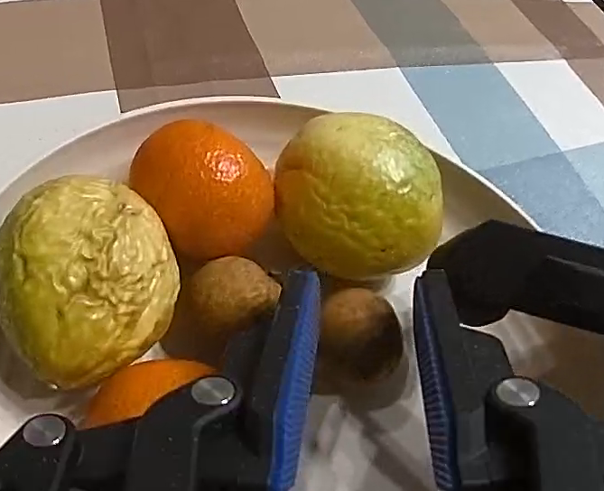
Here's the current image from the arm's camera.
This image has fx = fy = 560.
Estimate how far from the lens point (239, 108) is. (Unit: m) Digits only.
0.198
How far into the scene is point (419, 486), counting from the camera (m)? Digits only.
0.160
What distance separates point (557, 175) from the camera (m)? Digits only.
0.265
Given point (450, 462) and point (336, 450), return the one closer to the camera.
point (450, 462)
